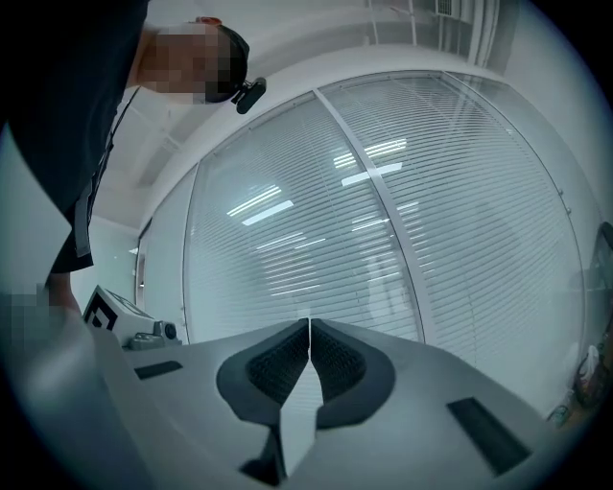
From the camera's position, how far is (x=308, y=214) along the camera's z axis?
0.466 metres

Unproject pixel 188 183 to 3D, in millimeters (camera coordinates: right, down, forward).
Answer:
(-933, -488, 911)

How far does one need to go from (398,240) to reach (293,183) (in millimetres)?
407

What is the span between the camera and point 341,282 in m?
0.381

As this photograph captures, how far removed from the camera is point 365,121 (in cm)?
47.3

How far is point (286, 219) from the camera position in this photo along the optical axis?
493mm

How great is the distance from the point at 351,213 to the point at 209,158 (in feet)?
3.693

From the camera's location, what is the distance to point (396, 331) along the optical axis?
0.298m

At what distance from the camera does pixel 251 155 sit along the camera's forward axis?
67.0 centimetres

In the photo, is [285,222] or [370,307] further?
[285,222]

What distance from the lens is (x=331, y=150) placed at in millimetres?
496

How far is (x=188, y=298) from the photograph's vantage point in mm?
612

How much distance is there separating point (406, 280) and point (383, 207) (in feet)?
0.692

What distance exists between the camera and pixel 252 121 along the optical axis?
783 millimetres

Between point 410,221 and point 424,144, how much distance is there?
1.050ft

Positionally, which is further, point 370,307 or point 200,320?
point 200,320

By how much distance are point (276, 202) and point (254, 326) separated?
454 millimetres

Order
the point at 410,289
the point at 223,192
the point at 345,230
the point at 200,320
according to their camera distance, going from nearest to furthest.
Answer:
1. the point at 410,289
2. the point at 345,230
3. the point at 200,320
4. the point at 223,192

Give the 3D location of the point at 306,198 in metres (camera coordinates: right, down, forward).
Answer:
(0.000, -0.158, 0.483)

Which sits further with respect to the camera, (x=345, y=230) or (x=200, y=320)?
(x=200, y=320)

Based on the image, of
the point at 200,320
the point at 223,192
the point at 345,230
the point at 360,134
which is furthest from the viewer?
the point at 223,192

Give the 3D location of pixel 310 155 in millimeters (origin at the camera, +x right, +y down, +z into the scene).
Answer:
(15, -357, 525)

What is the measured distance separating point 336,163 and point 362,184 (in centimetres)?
13.4
